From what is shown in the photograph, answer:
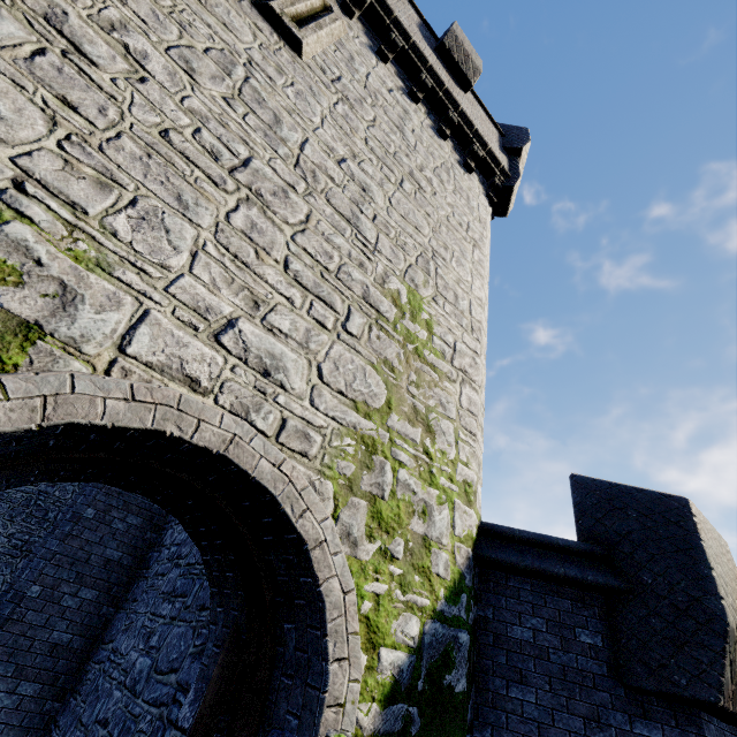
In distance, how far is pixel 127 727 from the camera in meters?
4.55

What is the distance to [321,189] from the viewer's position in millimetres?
4652

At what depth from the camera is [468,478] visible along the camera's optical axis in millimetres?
4512

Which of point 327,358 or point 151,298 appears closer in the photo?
point 151,298

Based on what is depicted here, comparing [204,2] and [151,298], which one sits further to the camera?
[204,2]

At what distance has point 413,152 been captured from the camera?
718 cm

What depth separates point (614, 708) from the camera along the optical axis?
348 centimetres

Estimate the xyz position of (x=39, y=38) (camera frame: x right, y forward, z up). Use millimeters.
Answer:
(-2544, 2852, 2553)

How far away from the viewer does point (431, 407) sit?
454cm

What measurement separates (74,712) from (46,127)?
28.1ft

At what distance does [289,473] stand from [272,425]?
0.43 metres

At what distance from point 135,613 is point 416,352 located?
701 cm

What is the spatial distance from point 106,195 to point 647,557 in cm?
612

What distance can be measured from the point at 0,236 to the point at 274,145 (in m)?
3.00

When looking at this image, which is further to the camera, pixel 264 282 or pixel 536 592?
pixel 536 592

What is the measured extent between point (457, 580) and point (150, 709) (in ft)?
13.2

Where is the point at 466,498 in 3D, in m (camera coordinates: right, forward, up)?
(1.16, 4.36, -1.53)

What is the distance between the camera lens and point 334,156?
5.15m

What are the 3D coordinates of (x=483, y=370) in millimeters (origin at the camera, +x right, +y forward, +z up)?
(1877, 6035, -28)

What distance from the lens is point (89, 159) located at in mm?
2768

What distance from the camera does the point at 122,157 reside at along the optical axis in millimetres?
2961

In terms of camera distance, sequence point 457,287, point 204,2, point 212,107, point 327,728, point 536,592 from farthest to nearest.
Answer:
1. point 457,287
2. point 204,2
3. point 536,592
4. point 212,107
5. point 327,728

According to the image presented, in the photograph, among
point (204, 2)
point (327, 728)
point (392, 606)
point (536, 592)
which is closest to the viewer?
point (327, 728)
